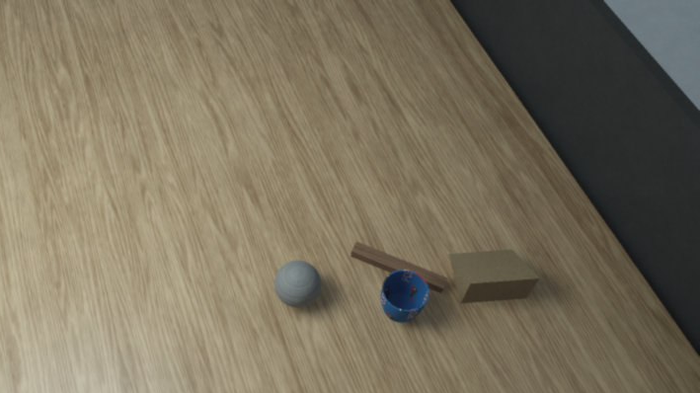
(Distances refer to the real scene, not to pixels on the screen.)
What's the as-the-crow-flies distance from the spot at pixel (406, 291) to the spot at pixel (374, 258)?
0.07 metres
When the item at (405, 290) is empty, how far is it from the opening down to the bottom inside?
0.05 metres
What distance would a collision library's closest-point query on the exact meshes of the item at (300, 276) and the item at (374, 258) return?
0.07 metres
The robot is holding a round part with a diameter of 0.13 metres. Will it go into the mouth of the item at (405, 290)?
no
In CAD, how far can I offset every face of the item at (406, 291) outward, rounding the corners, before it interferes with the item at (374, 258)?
0.02 metres
